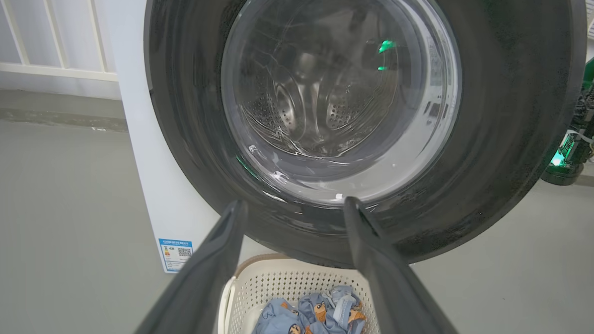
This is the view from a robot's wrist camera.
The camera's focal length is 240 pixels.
Question: What depth does the camera see the point at (265, 90) at?
(A) 379 millimeters (B) 550 millimeters
Answer: (A)

Question: Which is nearer to the camera, would you say: the point at (83, 185) or the point at (160, 174)?
(A) the point at (160, 174) (B) the point at (83, 185)
Answer: (A)

Question: What distance separates the white washing machine @ (149, 187) from the camera?
(A) 1065 millimeters (B) 418 millimeters (C) 668 millimeters
Answer: (B)

